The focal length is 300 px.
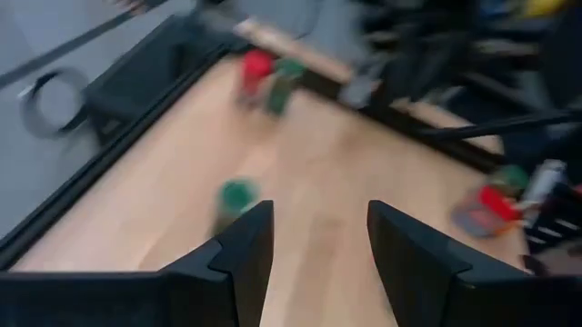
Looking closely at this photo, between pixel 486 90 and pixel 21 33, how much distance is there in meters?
2.203

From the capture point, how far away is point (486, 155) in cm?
70.6

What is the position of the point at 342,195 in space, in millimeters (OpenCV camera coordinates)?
(85, 51, 510)

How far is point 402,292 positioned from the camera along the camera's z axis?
0.080 metres

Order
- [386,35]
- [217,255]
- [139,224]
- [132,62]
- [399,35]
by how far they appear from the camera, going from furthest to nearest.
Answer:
[132,62] > [139,224] > [386,35] > [399,35] > [217,255]

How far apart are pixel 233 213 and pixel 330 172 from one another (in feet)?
0.847

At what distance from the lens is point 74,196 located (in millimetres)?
362

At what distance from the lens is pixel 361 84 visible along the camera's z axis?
2.317 ft

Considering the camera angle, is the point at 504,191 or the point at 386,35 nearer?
the point at 386,35

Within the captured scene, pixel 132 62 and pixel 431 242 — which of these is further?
pixel 132 62

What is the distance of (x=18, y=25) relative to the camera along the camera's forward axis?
1.595m

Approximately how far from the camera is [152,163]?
43.4 centimetres

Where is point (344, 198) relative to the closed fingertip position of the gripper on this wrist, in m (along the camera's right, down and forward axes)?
(0.077, 0.036, 0.397)

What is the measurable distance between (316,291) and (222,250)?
0.365 meters

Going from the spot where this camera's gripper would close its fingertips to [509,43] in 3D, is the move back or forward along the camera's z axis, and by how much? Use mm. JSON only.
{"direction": "forward", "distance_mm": 165}

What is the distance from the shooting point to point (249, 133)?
1.729 ft

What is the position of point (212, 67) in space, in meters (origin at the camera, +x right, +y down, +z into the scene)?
(-0.166, -0.203, 0.602)

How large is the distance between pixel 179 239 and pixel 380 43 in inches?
13.98

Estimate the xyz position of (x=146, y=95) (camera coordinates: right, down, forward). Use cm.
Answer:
(-42.7, -20.6, 85.3)

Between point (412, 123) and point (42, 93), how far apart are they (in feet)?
5.277

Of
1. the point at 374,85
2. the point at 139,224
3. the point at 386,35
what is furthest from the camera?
the point at 374,85

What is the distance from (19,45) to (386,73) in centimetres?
190.0

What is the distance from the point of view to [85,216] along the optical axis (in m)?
0.361

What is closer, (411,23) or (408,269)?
(408,269)

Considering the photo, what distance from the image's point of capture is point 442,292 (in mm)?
62

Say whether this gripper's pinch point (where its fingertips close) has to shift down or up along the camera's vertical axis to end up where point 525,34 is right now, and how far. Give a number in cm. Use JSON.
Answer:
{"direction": "up", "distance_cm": 13.8}

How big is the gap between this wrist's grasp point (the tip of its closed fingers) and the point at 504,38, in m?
0.289
